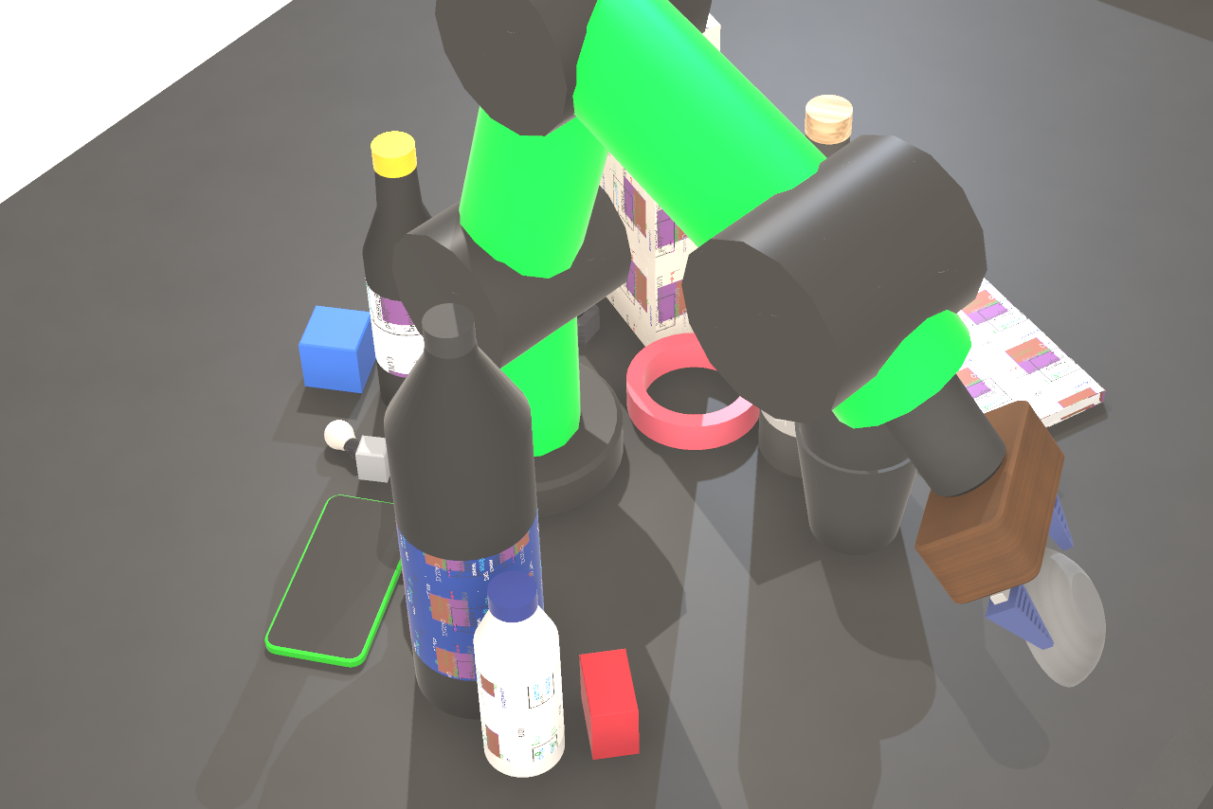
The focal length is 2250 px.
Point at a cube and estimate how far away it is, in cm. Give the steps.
Pixel: (337, 350)
Edge pixels: (332, 388), (342, 308)
Span in pixels = sqrt((342 - 332)^2 + (388 - 308)^2) = 81 px
Actual span: about 6.0 cm
Depth = focal length * actual span / span in pixels = 2250 * 6.0 / 81 = 166.7 cm
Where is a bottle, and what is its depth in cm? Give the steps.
Pixel: (459, 499)
Edge pixels: (395, 519), (536, 502)
Span in pixels = sqrt((536 - 395)^2 + (519 - 502)^2) = 142 px
Actual span: about 8.6 cm
Depth = focal length * actual span / span in pixels = 2250 * 8.6 / 142 = 136.3 cm
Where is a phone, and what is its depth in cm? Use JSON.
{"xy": [339, 584], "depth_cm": 154.4}
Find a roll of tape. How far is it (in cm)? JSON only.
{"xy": [676, 422], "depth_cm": 162.8}
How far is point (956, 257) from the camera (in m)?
1.17
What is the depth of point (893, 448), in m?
1.57
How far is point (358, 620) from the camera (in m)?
1.52
